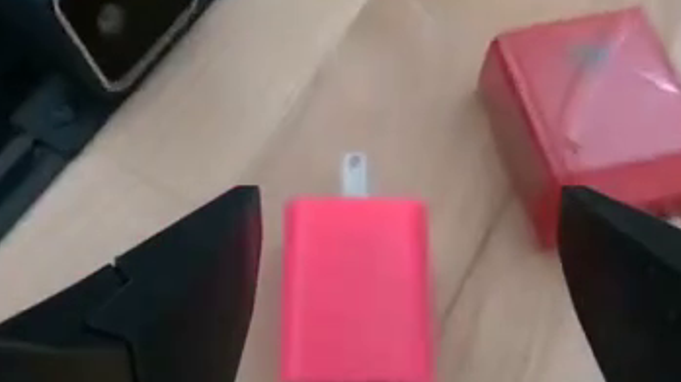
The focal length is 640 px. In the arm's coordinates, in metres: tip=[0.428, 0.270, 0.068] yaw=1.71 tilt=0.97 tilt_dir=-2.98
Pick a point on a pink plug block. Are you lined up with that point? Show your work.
Pink plug block: at (358, 291)
Going straight down, the gripper lands at: (403, 259)
Gap right in the image ≈ -0.009 m
Gap up in the image ≈ -0.007 m
Image right, in the arm's axes = (cos(yaw), sin(yaw)) = (cos(1.71), sin(1.71)) = (-0.139, 0.990)
Image up, in the arm's axes = (-sin(yaw), cos(yaw)) = (-0.990, -0.139)
Move = gap right × image right + gap up × image up = -0.009 × (-0.139, 0.990) + (-0.007) × (-0.990, -0.139) = (0.008, -0.008) m
Target = tip + move = (0.428, 0.270) + (0.008, -0.008) = (0.436, 0.262) m
Length of the move = √(0.008² + (-0.008)²) = 0.011 m
Lined up (within 0.02 m)? 0.011 < 0.02, so yes
